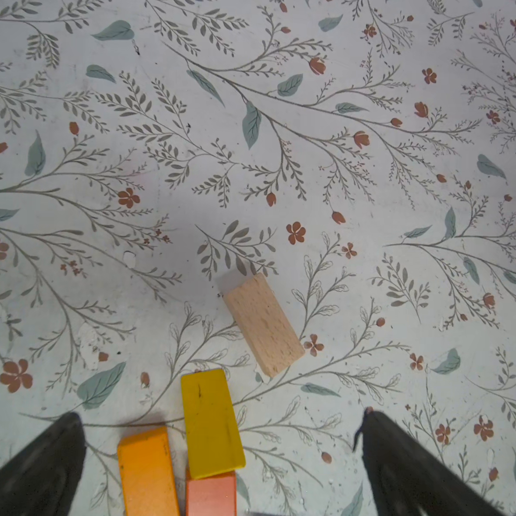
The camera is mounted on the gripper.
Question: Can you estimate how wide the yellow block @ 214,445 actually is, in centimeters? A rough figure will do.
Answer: 3 cm.

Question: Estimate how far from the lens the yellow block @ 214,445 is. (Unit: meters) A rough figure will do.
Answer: 0.16 m.

